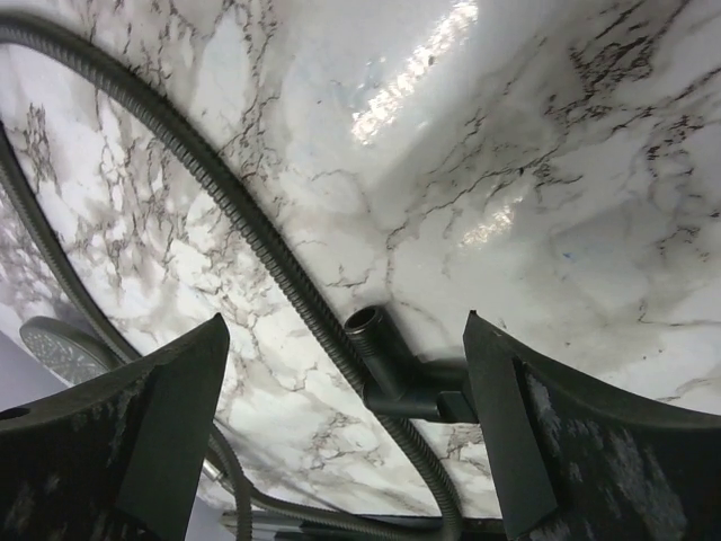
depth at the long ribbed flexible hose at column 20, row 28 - 0.207 meters.
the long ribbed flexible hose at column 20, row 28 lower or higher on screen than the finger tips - Higher.
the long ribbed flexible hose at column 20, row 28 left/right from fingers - Left by 0.154 meters.
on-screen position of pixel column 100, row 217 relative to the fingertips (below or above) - Above.
